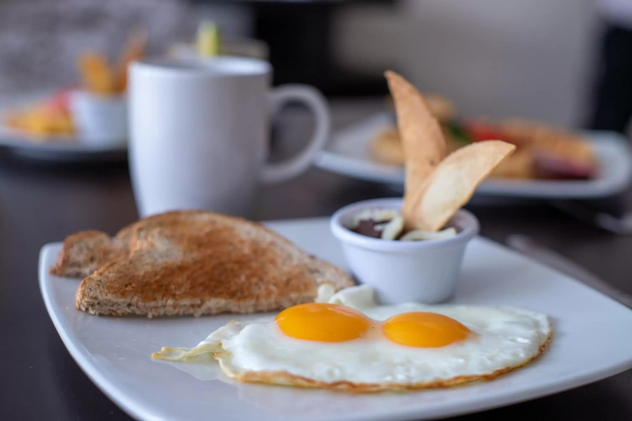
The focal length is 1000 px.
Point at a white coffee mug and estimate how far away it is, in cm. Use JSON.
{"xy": [210, 132], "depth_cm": 56.8}
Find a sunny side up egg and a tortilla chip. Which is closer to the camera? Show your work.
Sunny side up egg: at (373, 346), depth ≈ 40.9 cm
Tortilla chip: at (416, 137), depth ≈ 50.1 cm
Depths: 40.9 < 50.1
Answer: sunny side up egg
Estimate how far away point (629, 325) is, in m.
0.444
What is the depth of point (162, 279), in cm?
45.6
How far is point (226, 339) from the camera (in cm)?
41.9
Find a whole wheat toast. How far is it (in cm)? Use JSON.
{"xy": [193, 269], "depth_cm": 46.8}
